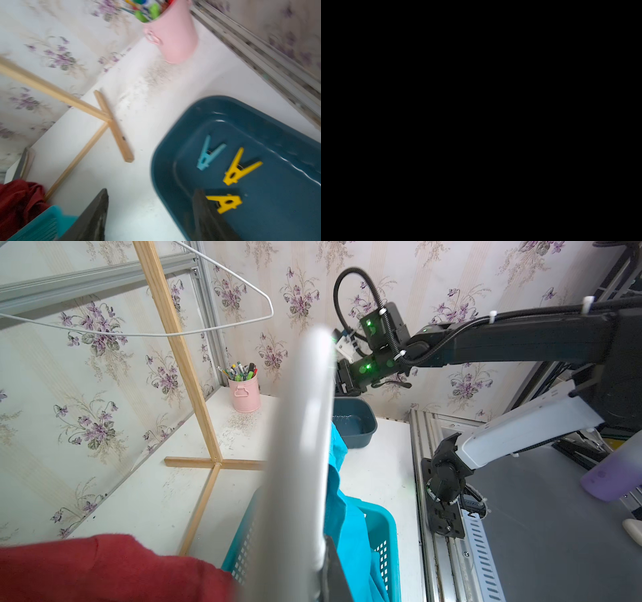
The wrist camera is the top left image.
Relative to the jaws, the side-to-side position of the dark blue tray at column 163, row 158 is 2 centimeters to the right.
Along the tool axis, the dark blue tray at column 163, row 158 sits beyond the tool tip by 12 centimeters.
